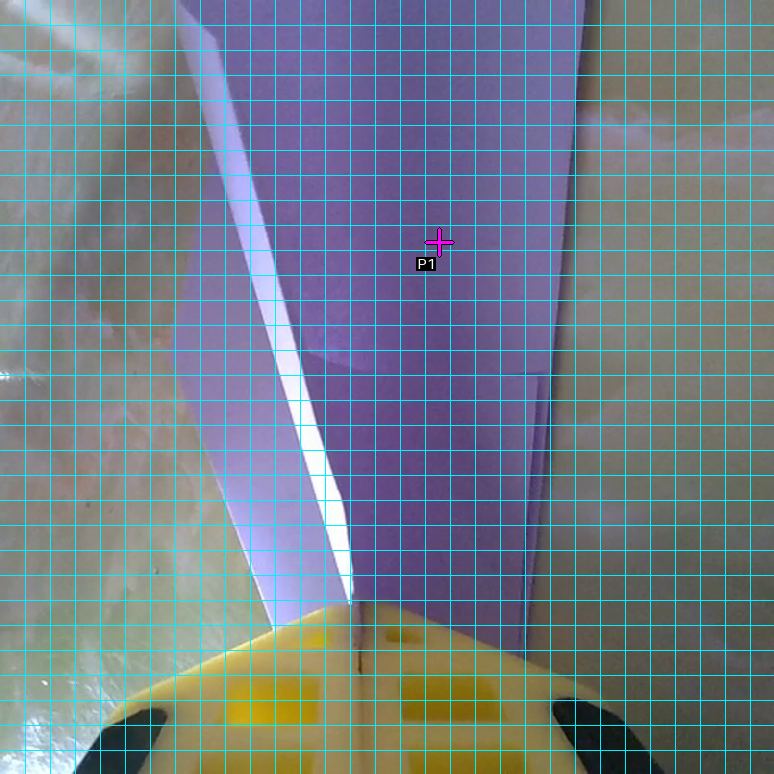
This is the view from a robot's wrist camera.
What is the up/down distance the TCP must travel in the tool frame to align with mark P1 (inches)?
2.0 up
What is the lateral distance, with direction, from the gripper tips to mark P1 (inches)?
0.5 to the right
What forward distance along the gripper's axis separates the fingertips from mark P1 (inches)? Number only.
1.4
